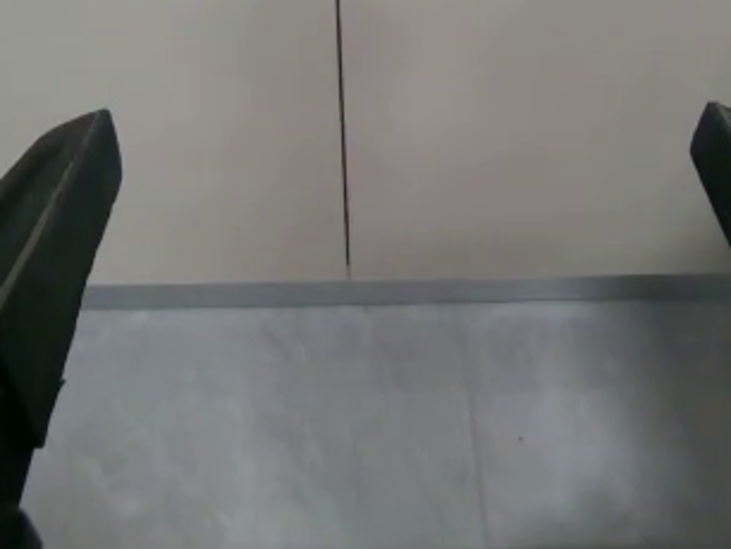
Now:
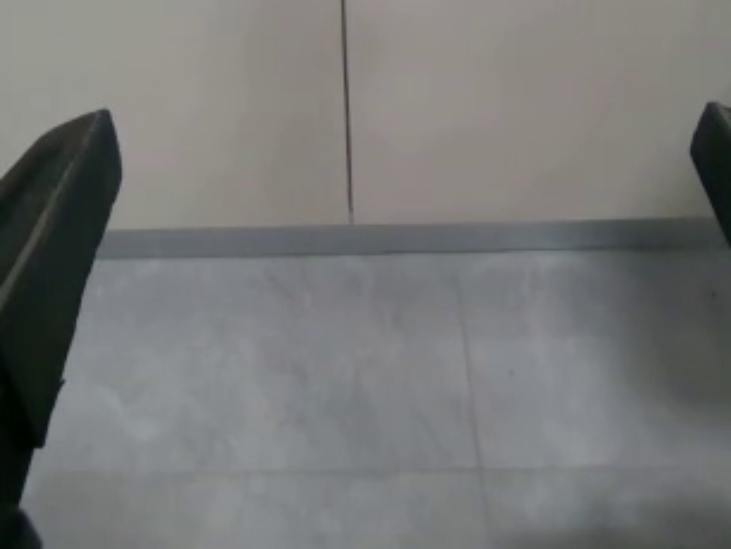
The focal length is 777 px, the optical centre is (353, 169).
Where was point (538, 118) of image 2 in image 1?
[551, 172]
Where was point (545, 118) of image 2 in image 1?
[559, 172]
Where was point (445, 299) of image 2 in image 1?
[449, 354]
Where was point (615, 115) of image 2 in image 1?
[634, 169]
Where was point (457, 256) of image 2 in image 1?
[461, 305]
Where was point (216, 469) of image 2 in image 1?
[204, 548]
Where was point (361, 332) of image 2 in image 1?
[360, 392]
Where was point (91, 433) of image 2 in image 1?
[70, 507]
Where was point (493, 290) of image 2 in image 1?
[500, 343]
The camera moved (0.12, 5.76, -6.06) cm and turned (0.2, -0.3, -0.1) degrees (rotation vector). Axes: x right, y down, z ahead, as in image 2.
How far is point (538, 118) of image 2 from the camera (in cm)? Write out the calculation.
Match in image 1: (551, 172)
Lens distortion: small
Corrected for the turn = (551, 172) rotated by (-0.2, 0.3, 0.1) degrees = (555, 175)
Disparity in y = 175 - 118 = 57 px
Pixels from centre = 175 - 169 = 6 px
Depth = (focal length × move down - pixels from centre × move ahead) / disparity = (777 × 5.76 - 6 × (-6.06)) / 57 = (4475.52 - (-36.36)) / 57 = 4511.88 / 57 = 79.2 cm
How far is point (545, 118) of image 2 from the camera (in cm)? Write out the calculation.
Match in image 1: (559, 172)
Lens distortion: small
Corrected for the turn = (559, 172) rotated by (-0.2, 0.3, 0.1) degrees = (563, 175)
Disparity in y = 175 - 118 = 57 px
Pixels from centre = 175 - 169 = 6 px
Depth = (focal length × move down - pixels from centre × move ahead) / disparity = (777 × 5.76 - 6 × (-6.06)) / 57 = (4475.52 - (-36.36)) / 57 = 4511.88 / 57 = 79.2 cm
